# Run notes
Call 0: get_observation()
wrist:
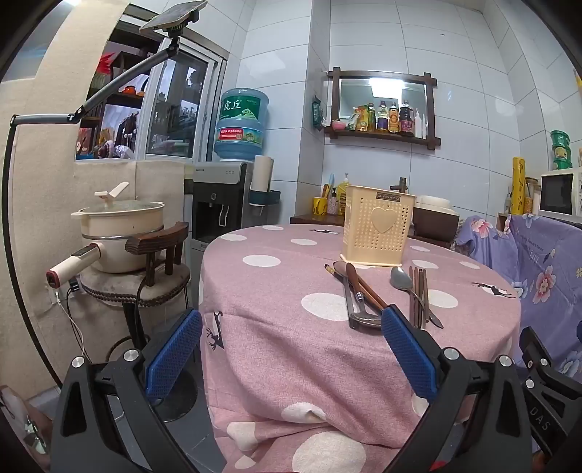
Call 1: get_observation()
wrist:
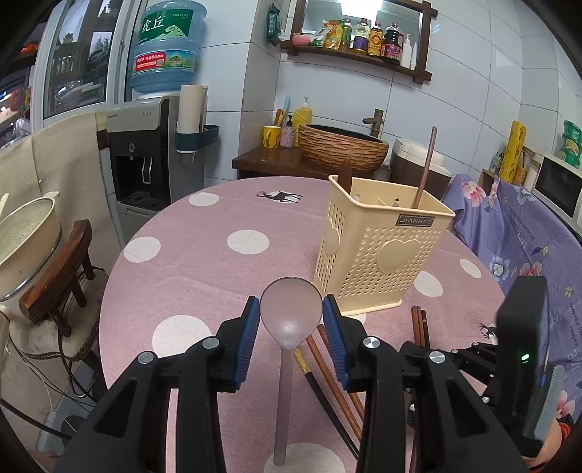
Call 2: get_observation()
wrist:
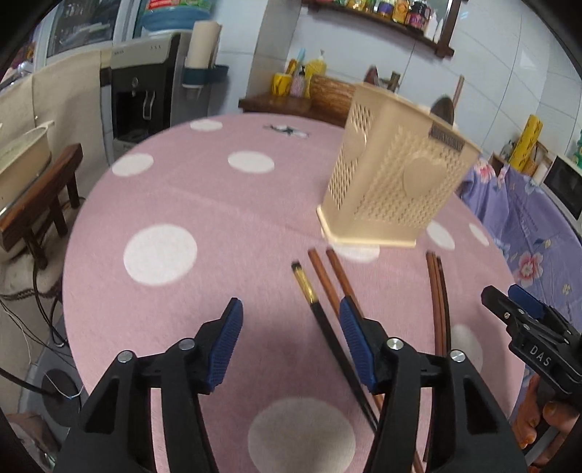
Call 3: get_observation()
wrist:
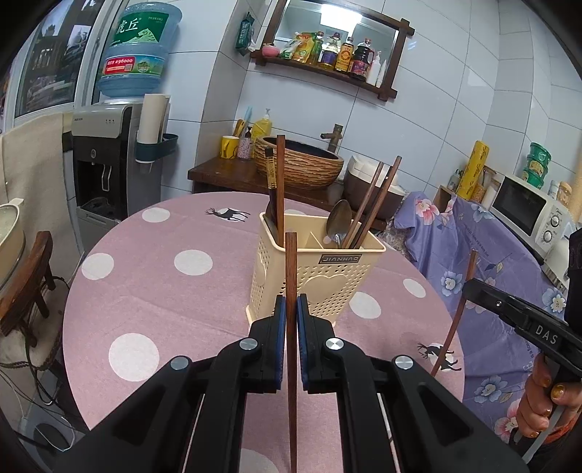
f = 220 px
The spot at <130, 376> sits 171 millimetres from the camera.
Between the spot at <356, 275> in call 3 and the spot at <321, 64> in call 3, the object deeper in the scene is the spot at <321, 64> in call 3.
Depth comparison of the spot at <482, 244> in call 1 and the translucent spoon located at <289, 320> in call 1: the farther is the spot at <482, 244> in call 1.
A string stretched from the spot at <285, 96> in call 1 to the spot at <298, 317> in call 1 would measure 1164 millimetres.
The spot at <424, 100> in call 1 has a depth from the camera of 835 millimetres.
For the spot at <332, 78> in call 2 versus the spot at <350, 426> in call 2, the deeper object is the spot at <332, 78> in call 2.
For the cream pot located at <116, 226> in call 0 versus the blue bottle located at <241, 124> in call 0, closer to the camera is the cream pot.
